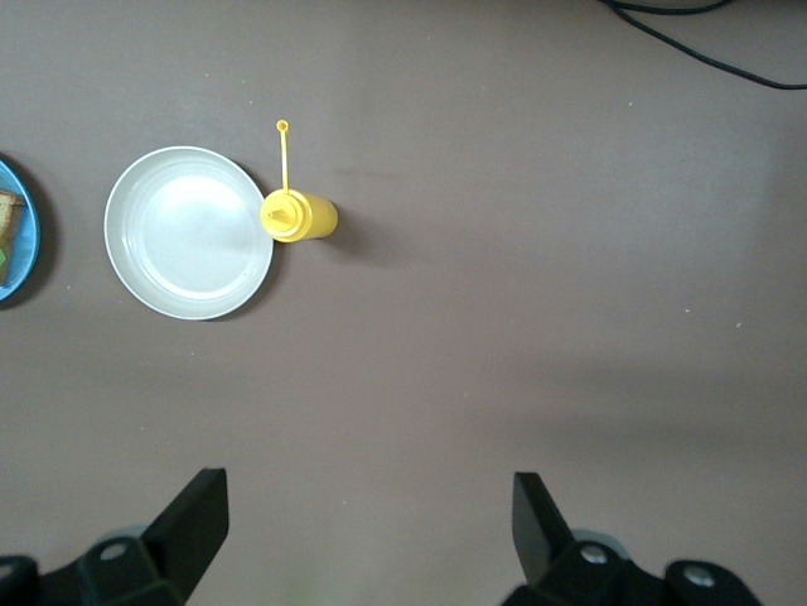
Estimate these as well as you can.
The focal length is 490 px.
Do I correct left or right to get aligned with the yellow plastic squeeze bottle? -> left
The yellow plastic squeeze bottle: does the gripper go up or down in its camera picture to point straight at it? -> up
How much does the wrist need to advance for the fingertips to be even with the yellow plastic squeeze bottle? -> roughly 0.284 m
